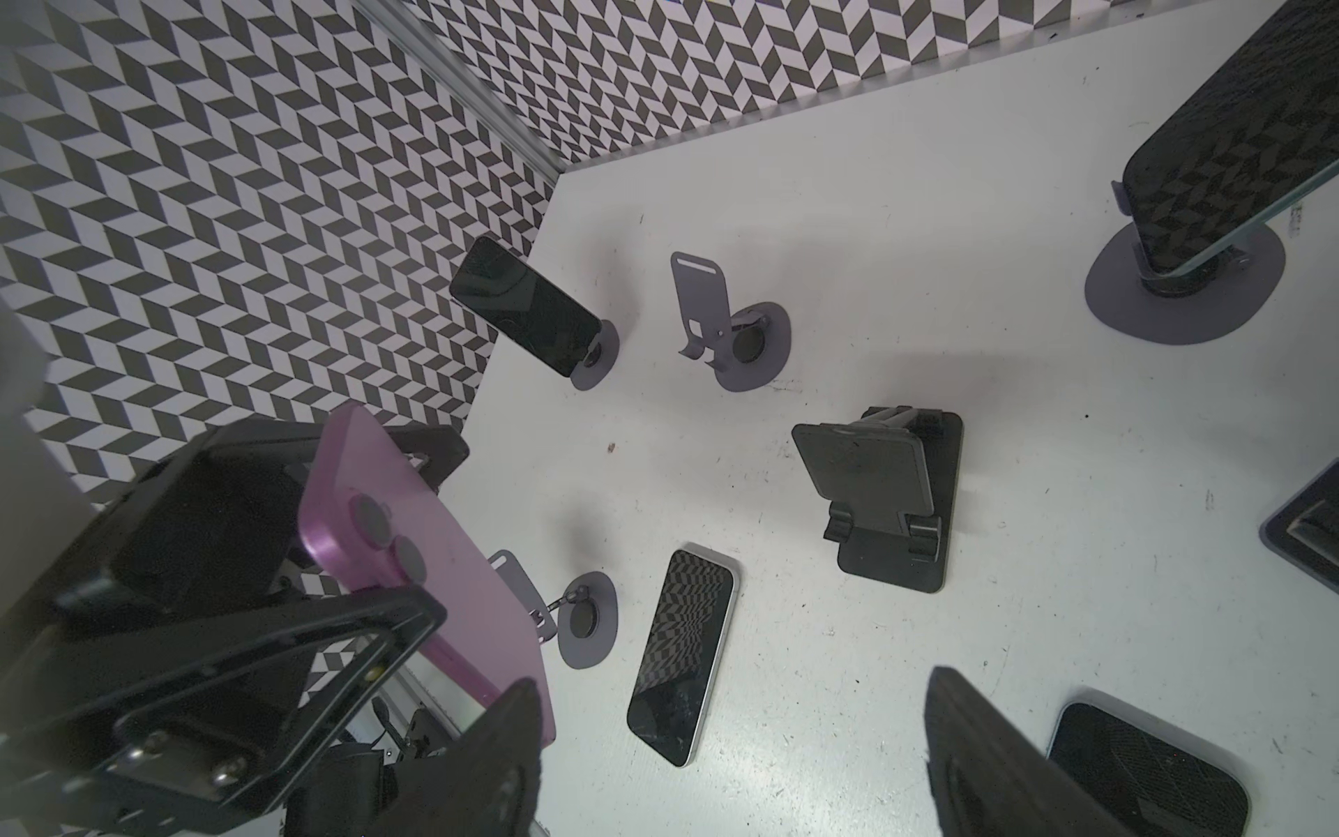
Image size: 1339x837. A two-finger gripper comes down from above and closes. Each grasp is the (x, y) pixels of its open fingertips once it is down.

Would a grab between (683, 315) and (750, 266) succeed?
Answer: No

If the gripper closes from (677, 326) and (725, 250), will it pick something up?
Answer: Yes

